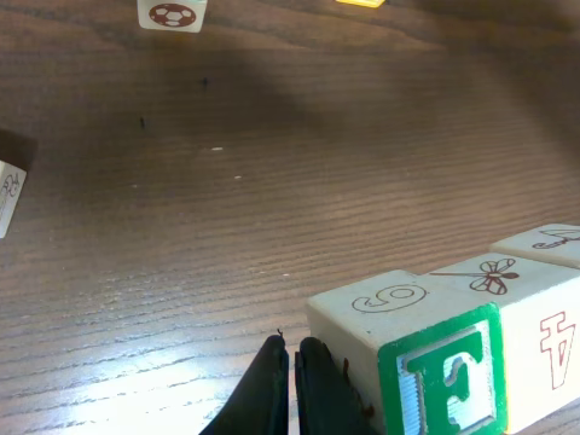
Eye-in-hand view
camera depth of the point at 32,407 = 0.171m.
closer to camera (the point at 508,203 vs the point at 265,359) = The point at 265,359.
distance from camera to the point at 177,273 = 0.194m.
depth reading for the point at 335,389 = 0.067m.
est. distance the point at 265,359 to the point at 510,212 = 0.249m.
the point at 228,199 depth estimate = 0.204m.
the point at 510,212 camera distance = 0.269m.
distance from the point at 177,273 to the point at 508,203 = 0.223m.
